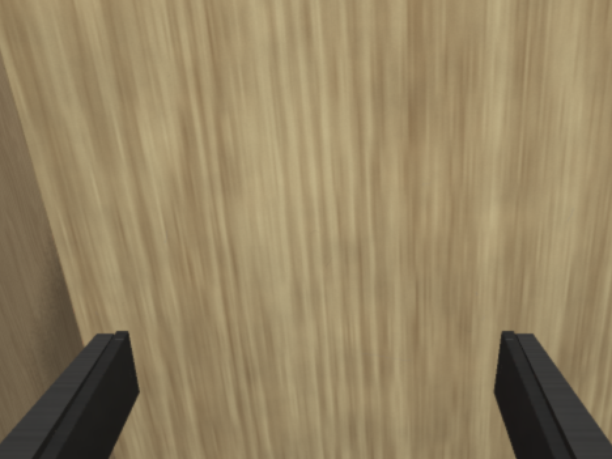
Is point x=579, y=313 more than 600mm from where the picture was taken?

Nope.

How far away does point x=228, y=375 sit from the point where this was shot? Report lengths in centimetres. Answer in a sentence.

The estimated depth of point x=228, y=375 from the camera is 40.5cm.

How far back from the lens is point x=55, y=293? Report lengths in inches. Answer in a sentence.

Point x=55, y=293 sits 45.6in from the camera.

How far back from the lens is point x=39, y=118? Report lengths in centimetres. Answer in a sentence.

The distance between the lens and point x=39, y=118 is 34.0cm.

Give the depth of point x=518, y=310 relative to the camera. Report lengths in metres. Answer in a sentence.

Relative to the camera, point x=518, y=310 sits at a depth of 0.374m.

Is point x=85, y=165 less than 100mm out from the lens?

Nope.

